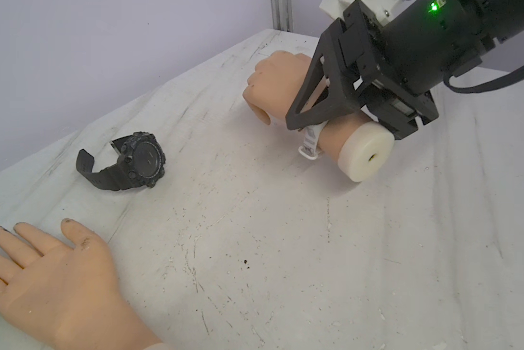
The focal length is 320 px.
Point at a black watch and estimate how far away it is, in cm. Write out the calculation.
Position in the image: (137, 170)
Edges: (85, 177), (163, 153)
Size in the image = sqrt((163 - 85)**2 + (177 - 153)**2) = 82 px
Real size ~ 9.0 cm
Depth = focal length * real size / size in the image = 320 * 9.0 / 82 = 35.1 cm
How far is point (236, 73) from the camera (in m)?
0.549
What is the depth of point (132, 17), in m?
0.511
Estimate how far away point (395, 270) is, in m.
0.258
